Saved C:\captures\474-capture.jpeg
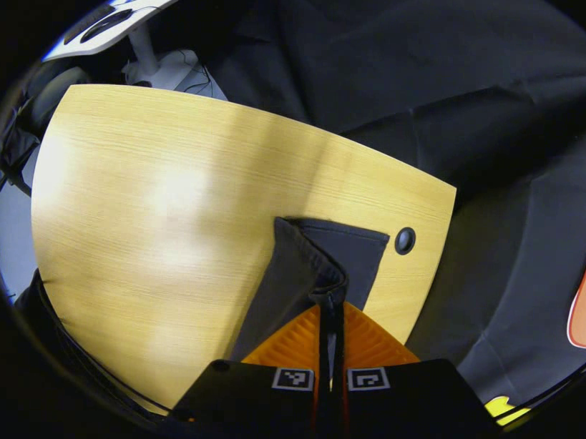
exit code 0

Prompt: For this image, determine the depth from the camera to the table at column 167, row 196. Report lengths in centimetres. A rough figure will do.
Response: Somewhere near 27cm.

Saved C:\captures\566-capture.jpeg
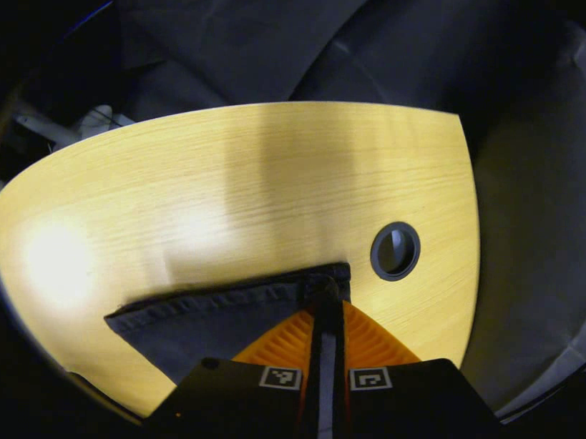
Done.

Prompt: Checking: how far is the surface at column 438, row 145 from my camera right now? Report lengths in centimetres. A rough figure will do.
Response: I'd say 24cm.

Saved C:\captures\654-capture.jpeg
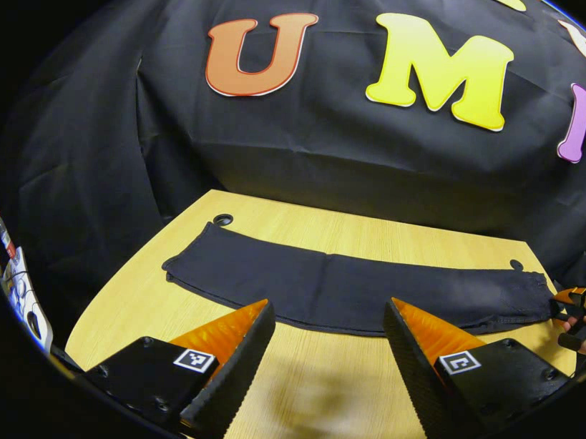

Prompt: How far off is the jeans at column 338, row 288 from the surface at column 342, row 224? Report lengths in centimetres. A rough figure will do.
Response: Straight line: 24cm.

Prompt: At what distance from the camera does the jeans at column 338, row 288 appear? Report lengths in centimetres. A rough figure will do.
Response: 40cm, roughly.

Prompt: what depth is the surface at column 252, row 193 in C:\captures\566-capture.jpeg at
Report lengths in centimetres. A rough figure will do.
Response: It's 19cm away.

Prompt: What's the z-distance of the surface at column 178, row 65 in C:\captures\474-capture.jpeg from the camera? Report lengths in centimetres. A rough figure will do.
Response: Around 70cm.

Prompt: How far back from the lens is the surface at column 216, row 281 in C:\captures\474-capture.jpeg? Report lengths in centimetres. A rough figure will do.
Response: Approximately 31cm.

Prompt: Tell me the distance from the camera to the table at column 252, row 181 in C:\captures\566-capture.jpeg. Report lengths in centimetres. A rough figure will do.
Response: Approximately 19cm.

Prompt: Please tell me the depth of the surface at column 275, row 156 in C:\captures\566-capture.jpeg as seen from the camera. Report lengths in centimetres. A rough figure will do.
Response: It's roughly 20cm from the lens.

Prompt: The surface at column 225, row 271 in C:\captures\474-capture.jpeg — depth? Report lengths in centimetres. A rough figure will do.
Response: It's 31cm away.

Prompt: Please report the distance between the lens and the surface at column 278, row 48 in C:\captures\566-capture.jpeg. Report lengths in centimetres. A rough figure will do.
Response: 33cm or so.

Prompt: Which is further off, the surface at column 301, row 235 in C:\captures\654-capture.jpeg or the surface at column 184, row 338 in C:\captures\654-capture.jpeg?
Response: The surface at column 301, row 235 in C:\captures\654-capture.jpeg is the more distant one.

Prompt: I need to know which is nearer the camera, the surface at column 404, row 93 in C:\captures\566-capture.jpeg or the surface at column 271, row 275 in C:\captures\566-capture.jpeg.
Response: The surface at column 271, row 275 in C:\captures\566-capture.jpeg, by the look of it.

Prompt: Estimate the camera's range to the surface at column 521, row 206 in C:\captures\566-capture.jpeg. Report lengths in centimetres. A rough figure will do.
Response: Roughly 17cm from the viewpoint.

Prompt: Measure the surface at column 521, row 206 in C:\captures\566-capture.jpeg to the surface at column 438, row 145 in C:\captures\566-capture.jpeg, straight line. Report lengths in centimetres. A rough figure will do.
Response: I'd say 14cm.

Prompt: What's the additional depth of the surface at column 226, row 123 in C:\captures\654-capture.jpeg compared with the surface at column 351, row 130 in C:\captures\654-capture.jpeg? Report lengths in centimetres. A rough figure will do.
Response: 8cm.

